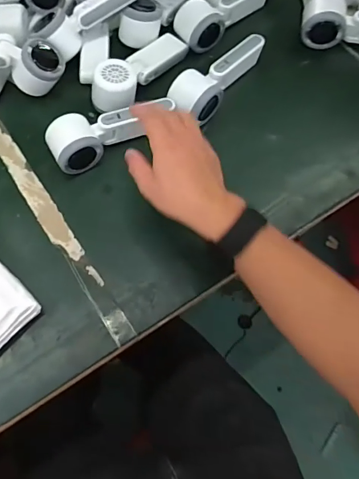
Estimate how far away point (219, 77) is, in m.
0.543
